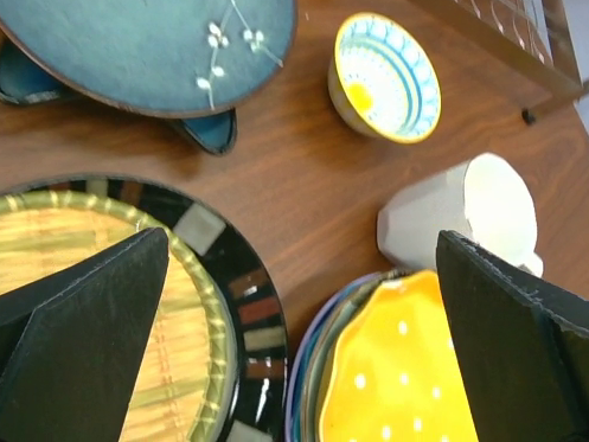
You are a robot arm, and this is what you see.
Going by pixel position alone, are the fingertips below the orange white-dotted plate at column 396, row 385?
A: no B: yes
A
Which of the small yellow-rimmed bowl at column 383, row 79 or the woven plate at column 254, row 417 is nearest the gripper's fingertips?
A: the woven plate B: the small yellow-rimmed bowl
A
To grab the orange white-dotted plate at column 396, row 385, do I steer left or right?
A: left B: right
B
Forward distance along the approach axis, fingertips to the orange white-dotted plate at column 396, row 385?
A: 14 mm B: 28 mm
A
